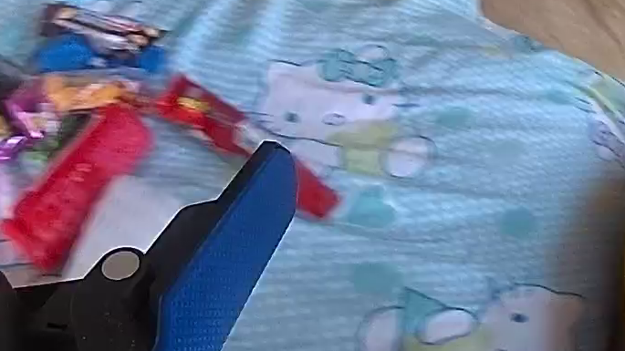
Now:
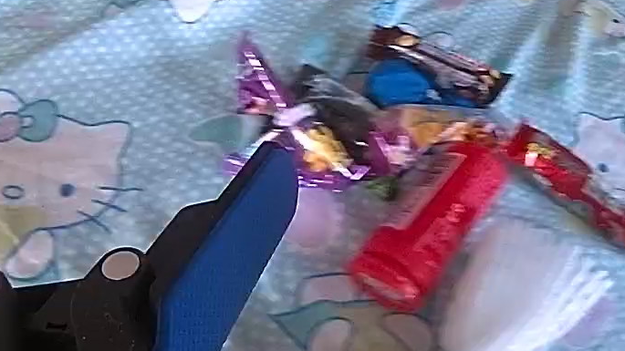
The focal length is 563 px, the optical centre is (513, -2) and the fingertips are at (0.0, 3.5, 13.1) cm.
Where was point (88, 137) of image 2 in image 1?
out of view
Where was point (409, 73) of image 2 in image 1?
[73, 44]
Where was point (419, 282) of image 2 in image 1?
[43, 241]
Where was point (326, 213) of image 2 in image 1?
out of view
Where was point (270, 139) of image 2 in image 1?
out of view
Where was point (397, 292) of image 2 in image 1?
[29, 251]
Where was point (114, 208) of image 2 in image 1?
out of view
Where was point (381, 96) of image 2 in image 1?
[47, 69]
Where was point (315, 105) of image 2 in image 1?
out of view
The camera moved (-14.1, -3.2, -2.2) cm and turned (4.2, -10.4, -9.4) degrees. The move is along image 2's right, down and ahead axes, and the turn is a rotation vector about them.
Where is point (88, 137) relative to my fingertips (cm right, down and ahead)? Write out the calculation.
Match in image 1: out of view, so can't triangulate
Depth ≈ 19.6 cm
Right of the camera ≈ -19.3 cm
Down from the camera ≈ 6.3 cm
Offset = (right, down, depth) - fingertips = (-19.3, 6.3, 19.6) - (0.0, 3.5, 13.1) = (-19.3, 2.8, 6.5) cm
Between the fingers? no
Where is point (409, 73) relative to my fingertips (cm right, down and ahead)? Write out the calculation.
Match in image 1: (73, 44)
Lens distortion: too large to triangulate
Depth ≈ 29.9 cm
Right of the camera = (x - centre x) · depth / focal length = (409 - 513) · 29.9 / 563 = -5.5 cm
Down from the camera = (y - centre y) · depth / focal length = (73 - (-2)) · 29.9 / 563 = 4.0 cm
Offset = (right, down, depth) - fingertips = (-5.5, 4.0, 29.9) - (0.0, 3.5, 13.1) = (-5.5, 0.5, 16.8) cm
Between the fingers? no
